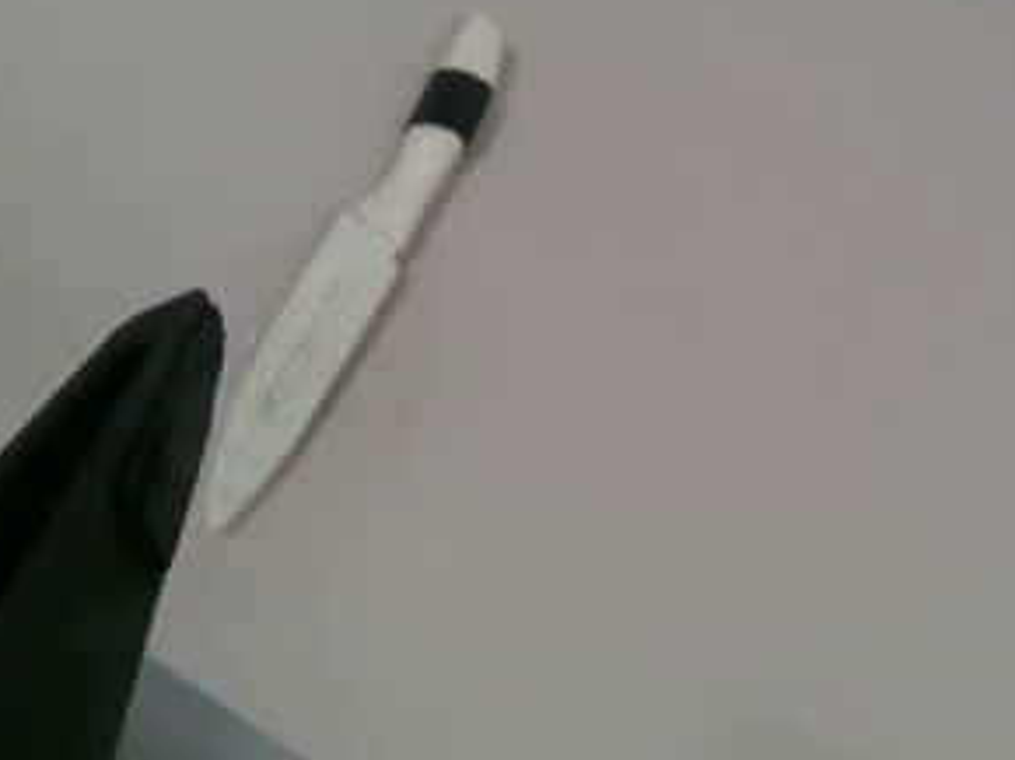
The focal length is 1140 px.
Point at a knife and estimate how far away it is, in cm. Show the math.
Pixel: (358, 285)
Endpoints: (203, 519), (501, 37)
Apparent span = √((501 - 203)² + (519 - 37)²) = 567 px
Real span ≈ 19.0 cm
Distance from the camera = focal length · real span / apparent span = 1140 · 19.0 / 567 = 38.2 cm
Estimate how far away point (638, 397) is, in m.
0.363
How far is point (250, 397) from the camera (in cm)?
35.5
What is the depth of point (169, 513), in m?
0.107
